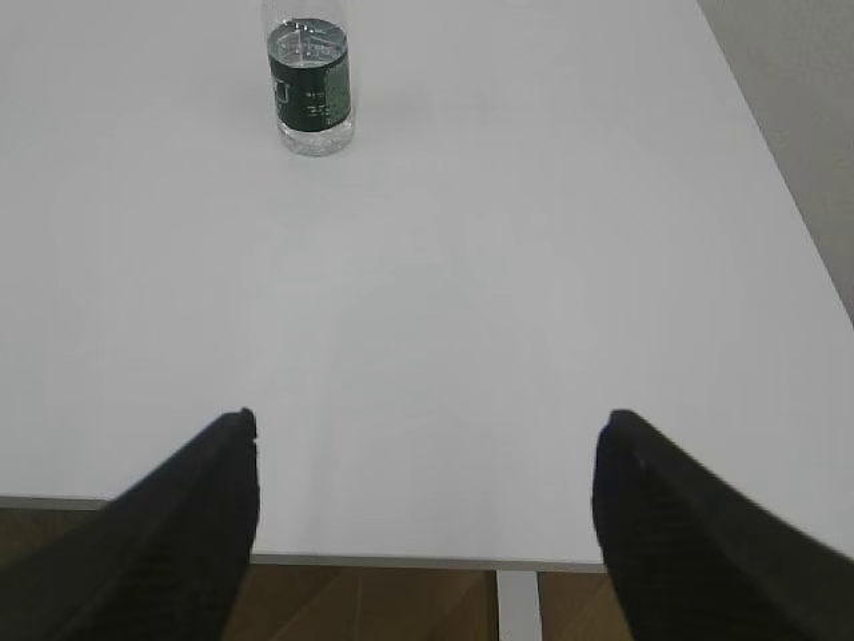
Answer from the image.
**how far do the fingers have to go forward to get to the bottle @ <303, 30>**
I'd say 38.1 centimeters.

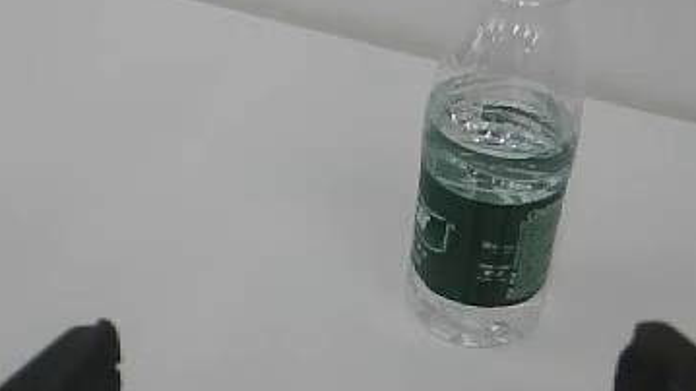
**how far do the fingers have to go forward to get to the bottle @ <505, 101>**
I'd say 22.4 centimeters.

